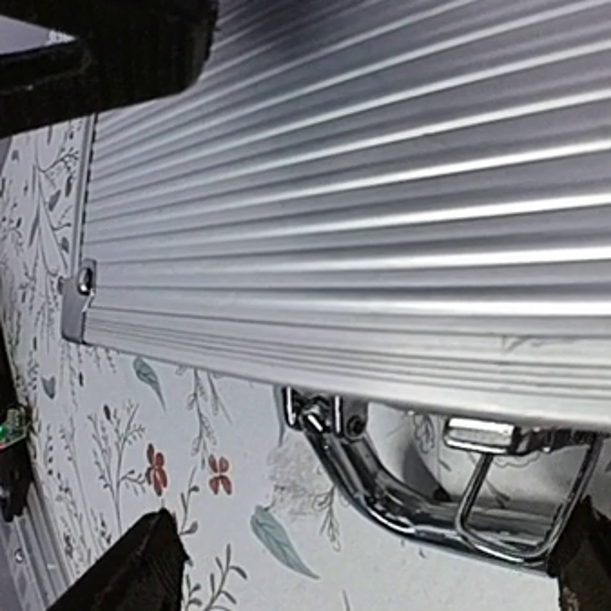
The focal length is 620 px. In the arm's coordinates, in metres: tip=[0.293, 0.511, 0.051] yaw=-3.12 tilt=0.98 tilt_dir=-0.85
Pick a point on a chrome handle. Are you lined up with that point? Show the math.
Chrome handle: pixel (399, 494)
Where the gripper would land if lowered vertically: (484, 505)
Error right in the picture ≈ -0.020 m
Error up in the picture ≈ 0.002 m
Picture right, in the arm's axes = (cos(yaw), sin(yaw)) = (cos(-3.12), sin(-3.12)) = (-1.000, -0.022)
Picture up, in the arm's axes = (-sin(yaw), cos(yaw)) = (0.022, -1.000)
Move = error right * picture right + error up * picture up = -0.020 * (-1.000, -0.022) + 0.002 * (0.022, -1.000) = (0.020, -0.002) m
Target = tip + move = (0.293, 0.511) + (0.020, -0.002) = (0.313, 0.509) m
Distance to move = sqrt(0.020^2 + (-0.002)^2) = 0.02010 m
Lined up (within 0.02 m)? 0.02010 >= 0.02, so no
